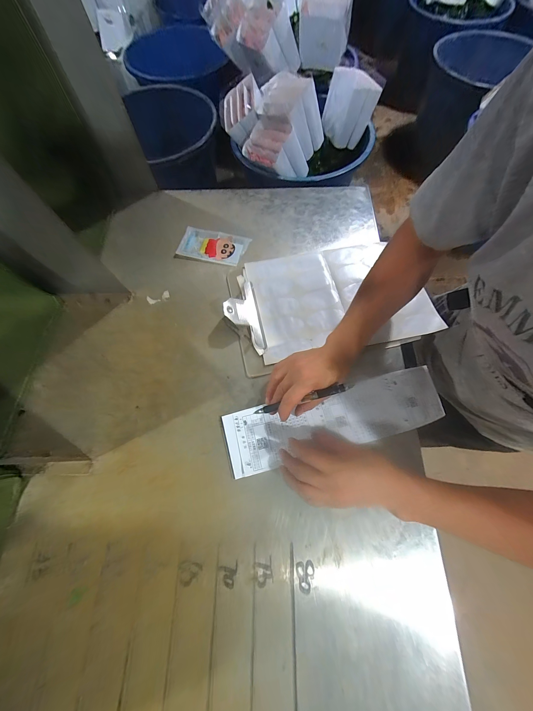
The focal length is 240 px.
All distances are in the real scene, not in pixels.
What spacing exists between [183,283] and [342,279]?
31.4 centimetres

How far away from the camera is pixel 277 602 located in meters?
0.304

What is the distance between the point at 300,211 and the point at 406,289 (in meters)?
0.318

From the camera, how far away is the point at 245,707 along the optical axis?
0.271 metres

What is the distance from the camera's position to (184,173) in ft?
3.897

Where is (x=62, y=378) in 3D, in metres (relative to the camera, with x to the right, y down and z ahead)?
(-0.356, 0.040, 0.421)

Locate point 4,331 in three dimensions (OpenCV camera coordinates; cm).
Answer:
(-48.5, -4.4, 44.7)

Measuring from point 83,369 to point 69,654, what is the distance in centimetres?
37.2

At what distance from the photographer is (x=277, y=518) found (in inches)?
13.31

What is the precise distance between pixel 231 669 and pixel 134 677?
11.4cm

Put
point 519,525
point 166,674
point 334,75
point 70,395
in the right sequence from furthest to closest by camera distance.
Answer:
point 334,75
point 70,395
point 166,674
point 519,525

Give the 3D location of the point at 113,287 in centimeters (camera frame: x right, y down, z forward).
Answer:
(-29.7, -13.1, 46.7)

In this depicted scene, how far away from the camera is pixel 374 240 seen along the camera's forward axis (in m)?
0.503

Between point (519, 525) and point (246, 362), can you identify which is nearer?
point (519, 525)

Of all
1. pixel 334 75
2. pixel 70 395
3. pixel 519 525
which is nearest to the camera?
pixel 519 525

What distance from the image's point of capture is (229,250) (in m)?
0.502

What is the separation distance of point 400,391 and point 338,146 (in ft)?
4.255

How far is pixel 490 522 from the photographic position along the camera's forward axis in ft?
0.831

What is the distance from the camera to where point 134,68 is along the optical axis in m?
1.313

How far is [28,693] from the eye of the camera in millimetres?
280

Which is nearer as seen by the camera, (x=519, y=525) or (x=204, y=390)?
(x=519, y=525)

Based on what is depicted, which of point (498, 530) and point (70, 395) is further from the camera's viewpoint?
point (70, 395)

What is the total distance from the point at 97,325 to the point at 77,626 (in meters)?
0.427
